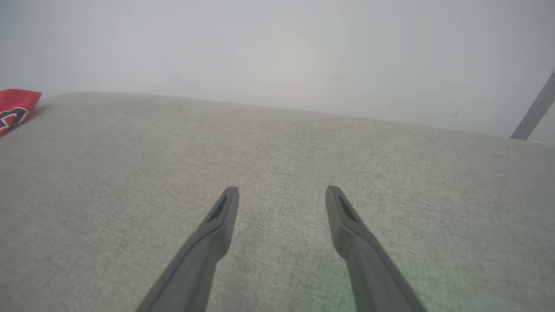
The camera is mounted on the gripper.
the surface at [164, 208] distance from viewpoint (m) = 0.159
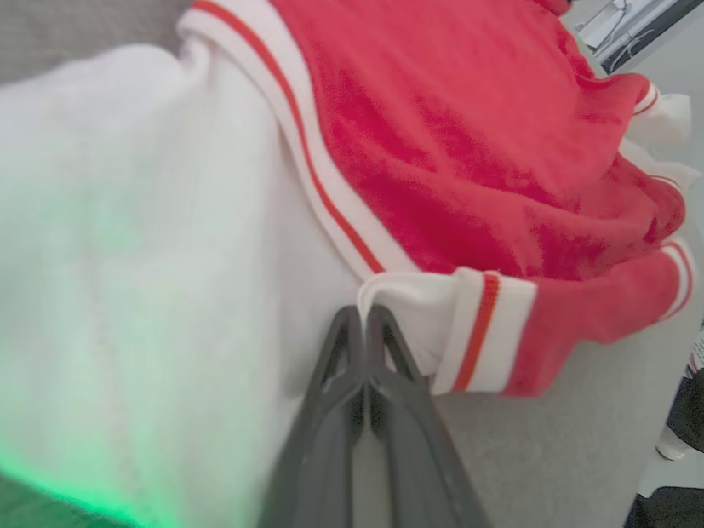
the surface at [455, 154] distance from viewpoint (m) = 0.156
